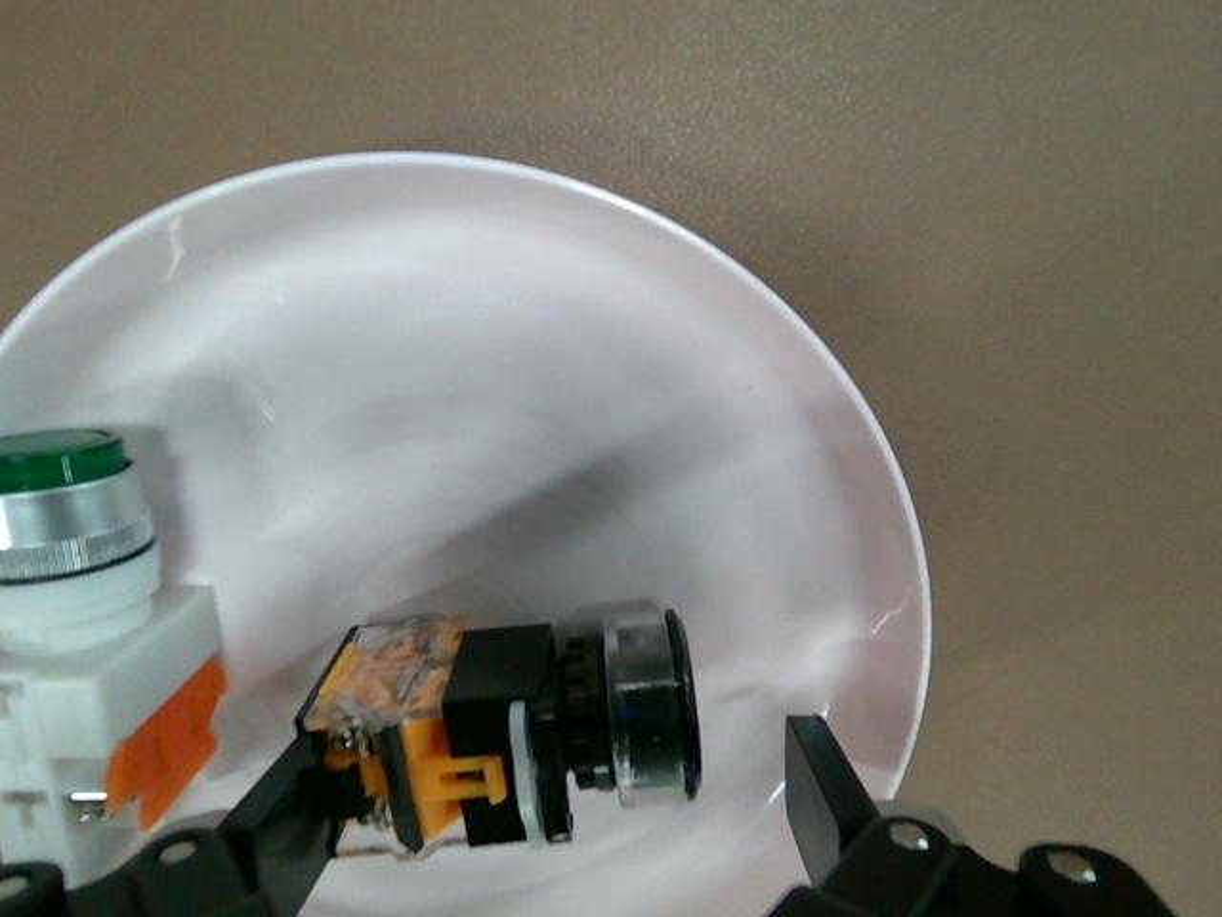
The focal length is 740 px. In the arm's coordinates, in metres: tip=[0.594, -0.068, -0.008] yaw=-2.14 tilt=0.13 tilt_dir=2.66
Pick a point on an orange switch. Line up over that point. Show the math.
Orange switch: pixel (501, 728)
Spot straight below the gripper: (566, 730)
Offset right in the picture ≈ -0.008 m
Offset up in the picture ≈ 0.026 m
Picture right, in the arm's axes = (cos(yaw), sin(yaw)) = (cos(-2.14), sin(-2.14)) = (-0.539, -0.842)
Picture up, in the arm's axes = (-sin(yaw), cos(yaw)) = (0.842, -0.539)
Move = offset right * picture right + offset up * picture up = -0.008 * (-0.539, -0.842) + 0.026 * (0.842, -0.539) = (0.026, -0.007) m
New position = tip + move = (0.594, -0.068) + (0.026, -0.007) = (0.620, -0.075) m
Distance to move = sqrt(0.026^2 + (-0.007)^2) = 0.027 m
Lined up already (within 0.02 m)? 0.027 >= 0.02, so no
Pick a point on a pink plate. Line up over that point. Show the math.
Pink plate: pixel (573, 381)
Spot straight below the gripper: (566, 730)
Offset right in the picture ≈ 0.004 m
Offset up in the picture ≈ 0.079 m
Picture right, in the arm's axes = (cos(yaw), sin(yaw)) = (cos(-2.14), sin(-2.14)) = (-0.539, -0.842)
Picture up, in the arm's axes = (-sin(yaw), cos(yaw)) = (0.842, -0.539)
Move = offset right * picture right + offset up * picture up = 0.004 * (-0.539, -0.842) + 0.079 * (0.842, -0.539) = (0.064, -0.046) m
New position = tip + move = (0.594, -0.068) + (0.064, -0.046) = (0.658, -0.114) m
Distance to move = sqrt(0.064^2 + (-0.046)^2) = 0.079 m
Lined up already (within 0.02 m)? 0.079 >= 0.02, so no
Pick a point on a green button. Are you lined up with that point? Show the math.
Green button: pixel (77, 554)
Spot straight below the gripper: (566, 730)
Offset right in the picture ≈ -0.077 m
Offset up in the picture ≈ 0.055 m
Picture right, in the arm's axes = (cos(yaw), sin(yaw)) = (cos(-2.14), sin(-2.14)) = (-0.539, -0.842)
Picture up, in the arm's axes = (-sin(yaw), cos(yaw)) = (0.842, -0.539)
Move = offset right * picture right + offset up * picture up = -0.077 * (-0.539, -0.842) + 0.055 * (0.842, -0.539) = (0.088, 0.035) m
New position = tip + move = (0.594, -0.068) + (0.088, 0.035) = (0.682, -0.033) m
Distance to move = sqrt(0.088^2 + 0.035^2) = 0.095 m
Lined up (within 0.02 m)? 0.095 >= 0.02, so no
